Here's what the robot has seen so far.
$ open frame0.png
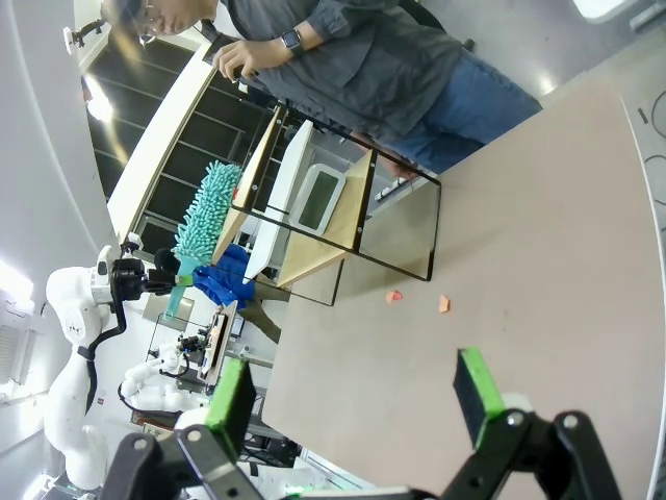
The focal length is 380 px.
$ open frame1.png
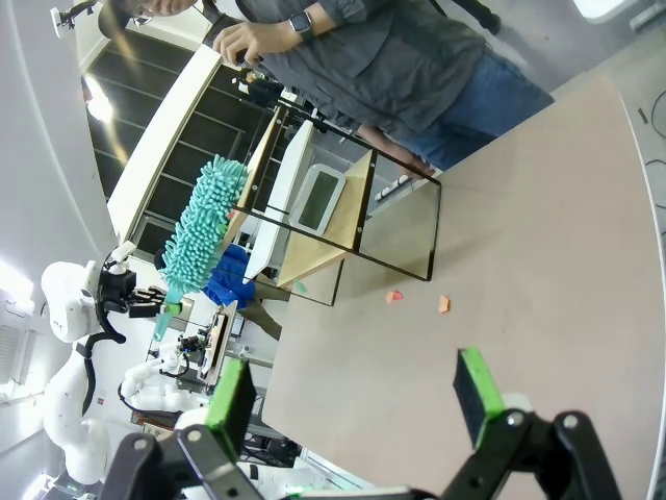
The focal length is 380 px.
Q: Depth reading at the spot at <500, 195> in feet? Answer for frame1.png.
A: 1.8 feet or so.
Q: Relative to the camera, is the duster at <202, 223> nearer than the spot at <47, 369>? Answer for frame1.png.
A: yes
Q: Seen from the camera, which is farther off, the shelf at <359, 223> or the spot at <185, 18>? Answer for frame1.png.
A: The spot at <185, 18> is the more distant one.
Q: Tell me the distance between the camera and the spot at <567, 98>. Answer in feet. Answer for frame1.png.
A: Maybe 1.5 feet.
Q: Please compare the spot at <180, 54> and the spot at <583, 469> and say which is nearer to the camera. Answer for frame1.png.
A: Looks like the spot at <583, 469>.
